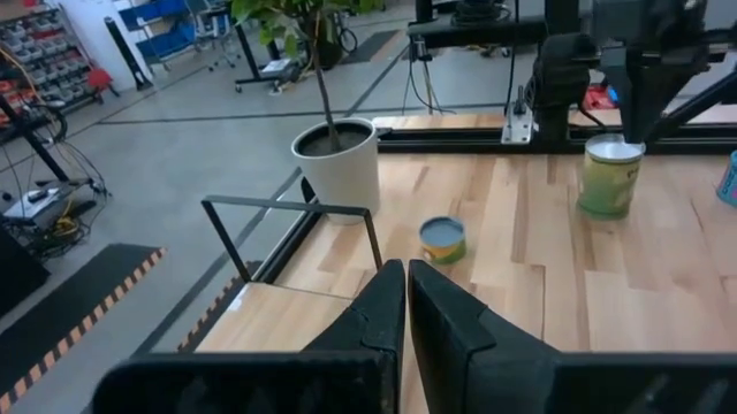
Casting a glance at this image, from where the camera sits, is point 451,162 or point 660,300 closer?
point 660,300

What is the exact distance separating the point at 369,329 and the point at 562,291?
17.51 inches

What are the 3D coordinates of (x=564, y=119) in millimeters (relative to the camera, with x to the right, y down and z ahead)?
(337, -160, 648)

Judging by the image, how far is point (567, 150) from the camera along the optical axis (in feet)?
2.175

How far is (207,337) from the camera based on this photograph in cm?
42.8

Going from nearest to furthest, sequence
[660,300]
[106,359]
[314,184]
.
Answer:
[660,300] < [314,184] < [106,359]

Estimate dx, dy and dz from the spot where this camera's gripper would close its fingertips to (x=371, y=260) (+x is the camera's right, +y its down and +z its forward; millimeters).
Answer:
(-11, 54, 434)

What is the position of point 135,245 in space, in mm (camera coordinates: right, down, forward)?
(-1470, 218, 2299)

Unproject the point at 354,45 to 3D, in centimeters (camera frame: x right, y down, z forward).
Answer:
(-24.6, -230.3, 517.6)

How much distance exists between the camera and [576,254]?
47.9 cm

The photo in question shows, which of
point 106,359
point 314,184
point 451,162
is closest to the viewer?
point 314,184

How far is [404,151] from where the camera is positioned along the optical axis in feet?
2.569

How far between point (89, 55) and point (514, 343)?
6538 millimetres

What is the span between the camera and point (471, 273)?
1.606 ft

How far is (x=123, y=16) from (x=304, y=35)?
612.7cm

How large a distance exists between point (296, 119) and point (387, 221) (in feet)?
10.339

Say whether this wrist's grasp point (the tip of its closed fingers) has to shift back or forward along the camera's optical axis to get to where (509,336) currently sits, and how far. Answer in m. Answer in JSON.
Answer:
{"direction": "back", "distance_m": 0.047}

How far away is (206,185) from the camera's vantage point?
2803 mm

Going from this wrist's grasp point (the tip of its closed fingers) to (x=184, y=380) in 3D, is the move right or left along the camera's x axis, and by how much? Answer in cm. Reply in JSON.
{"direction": "left", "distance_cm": 2.8}

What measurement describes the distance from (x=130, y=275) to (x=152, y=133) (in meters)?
2.456

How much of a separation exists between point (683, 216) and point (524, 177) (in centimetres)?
22.0

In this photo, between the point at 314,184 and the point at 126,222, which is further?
the point at 126,222

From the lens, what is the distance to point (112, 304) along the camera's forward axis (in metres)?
1.927

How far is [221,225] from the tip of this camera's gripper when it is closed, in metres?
0.379

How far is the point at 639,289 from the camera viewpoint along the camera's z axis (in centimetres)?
42.2

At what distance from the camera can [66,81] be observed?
4819 millimetres

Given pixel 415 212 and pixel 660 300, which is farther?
pixel 415 212
